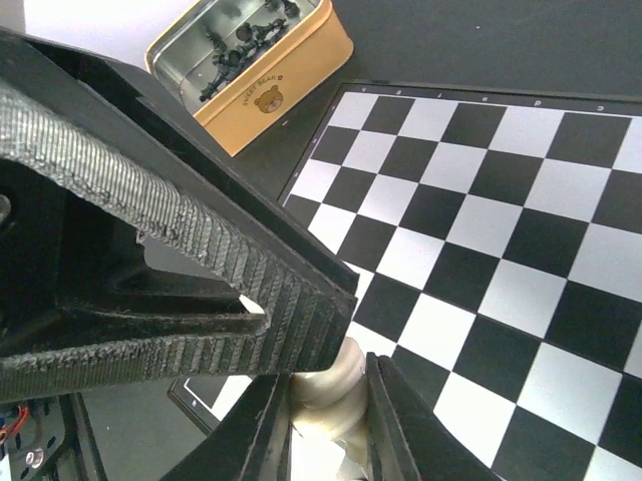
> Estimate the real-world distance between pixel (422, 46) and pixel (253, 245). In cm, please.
31 cm
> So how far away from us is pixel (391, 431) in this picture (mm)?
62 mm
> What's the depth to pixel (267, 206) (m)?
0.09 m
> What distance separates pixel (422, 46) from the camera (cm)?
32 cm
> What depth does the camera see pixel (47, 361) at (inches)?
3 in
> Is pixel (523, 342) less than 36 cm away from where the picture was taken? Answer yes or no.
yes
